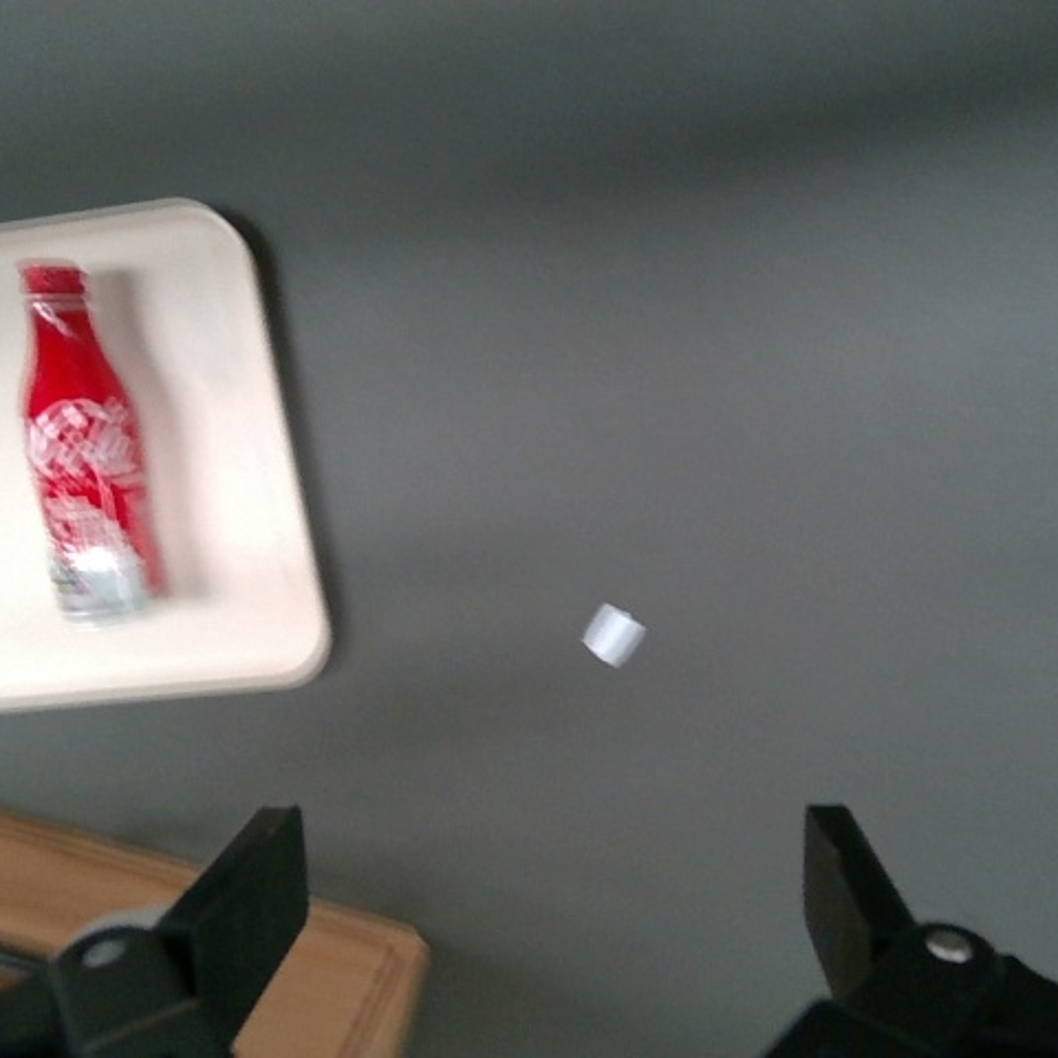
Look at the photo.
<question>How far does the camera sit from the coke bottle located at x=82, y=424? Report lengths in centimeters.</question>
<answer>42.8cm</answer>
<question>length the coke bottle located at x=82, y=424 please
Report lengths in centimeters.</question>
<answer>18.7cm</answer>
